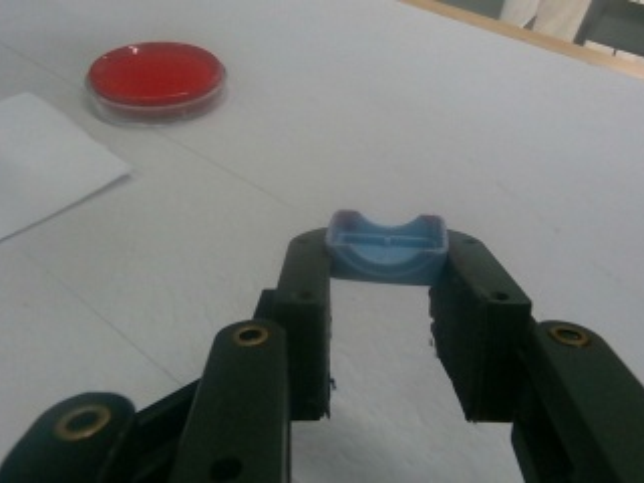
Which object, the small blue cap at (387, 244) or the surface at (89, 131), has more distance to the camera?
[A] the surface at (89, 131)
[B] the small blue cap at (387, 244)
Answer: A
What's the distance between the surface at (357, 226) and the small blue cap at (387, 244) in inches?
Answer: 0.3 inches
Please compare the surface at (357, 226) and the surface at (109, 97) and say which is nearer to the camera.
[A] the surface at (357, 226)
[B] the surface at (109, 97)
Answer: A
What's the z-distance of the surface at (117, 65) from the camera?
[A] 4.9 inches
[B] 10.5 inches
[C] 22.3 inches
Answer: B
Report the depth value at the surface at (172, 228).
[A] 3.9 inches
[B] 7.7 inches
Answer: B
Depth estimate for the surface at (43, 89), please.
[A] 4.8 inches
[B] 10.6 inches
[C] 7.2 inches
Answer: B
